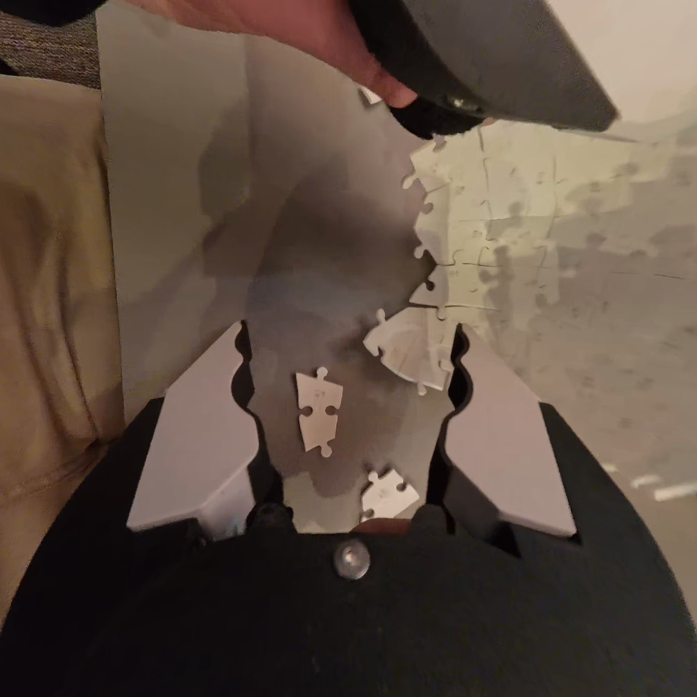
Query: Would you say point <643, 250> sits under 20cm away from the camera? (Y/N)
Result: Y
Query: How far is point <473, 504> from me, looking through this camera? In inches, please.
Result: I'd estimate 2.6in.
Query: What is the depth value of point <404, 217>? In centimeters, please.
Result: Its depth is about 16.4cm.
